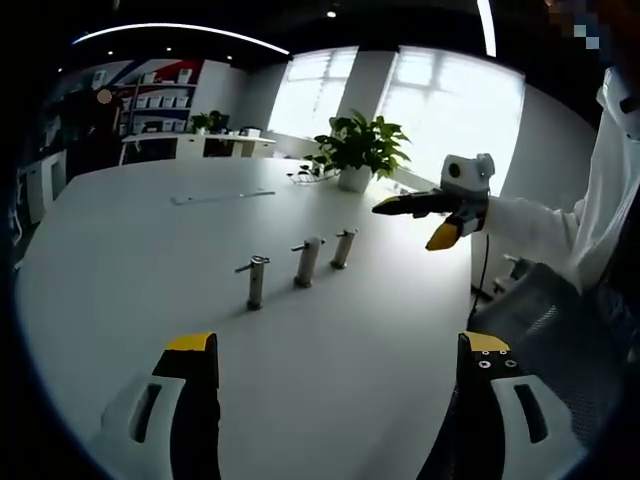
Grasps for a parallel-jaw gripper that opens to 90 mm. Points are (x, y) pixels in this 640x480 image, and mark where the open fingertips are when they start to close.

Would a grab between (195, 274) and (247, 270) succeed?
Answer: No

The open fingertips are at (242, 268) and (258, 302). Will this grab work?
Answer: Yes

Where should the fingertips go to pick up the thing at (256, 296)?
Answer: [[249, 271], [265, 295]]

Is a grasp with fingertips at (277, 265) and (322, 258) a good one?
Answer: Yes

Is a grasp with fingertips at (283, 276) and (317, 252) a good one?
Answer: Yes

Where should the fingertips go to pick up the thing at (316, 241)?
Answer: [[285, 256], [325, 270]]

